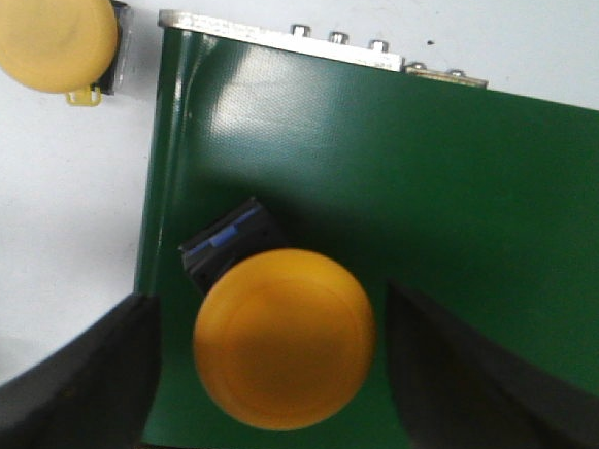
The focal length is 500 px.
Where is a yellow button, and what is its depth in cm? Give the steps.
Position in the image: (286, 332)
Edges: (194, 339), (374, 339)
Span in the image = 374 - 194 = 180 px
Actual span ≈ 4.3 cm
Distance = focal length × actual span / span in the image = 500 × 4.3 / 180 = 11.9 cm
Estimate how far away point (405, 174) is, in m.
0.180
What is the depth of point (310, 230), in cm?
18.0
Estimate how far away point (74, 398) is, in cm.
7.8
